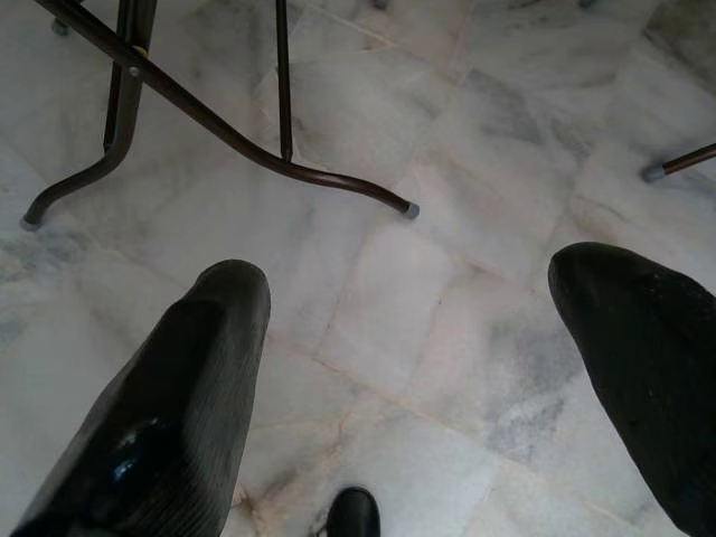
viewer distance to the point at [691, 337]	6.3 cm
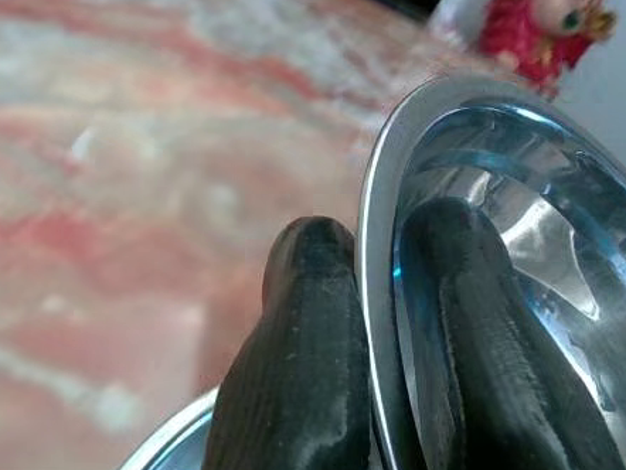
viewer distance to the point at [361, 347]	6.6 cm
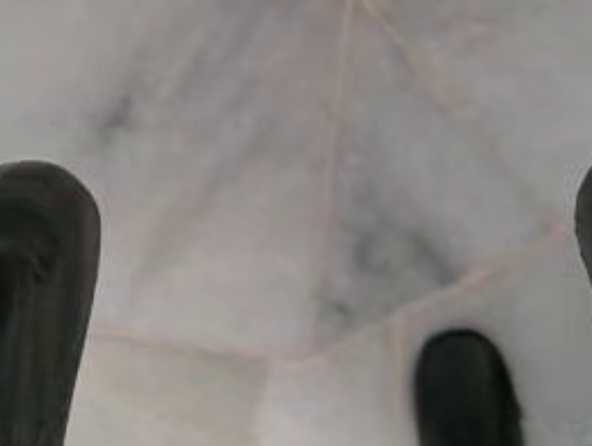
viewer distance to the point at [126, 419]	66.2 cm
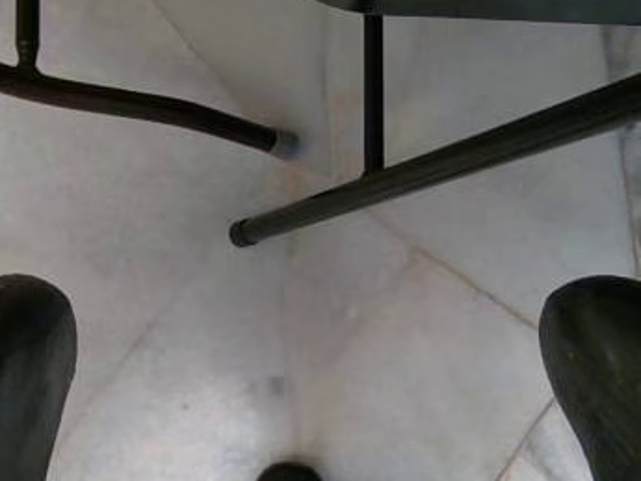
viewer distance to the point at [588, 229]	69.5 cm
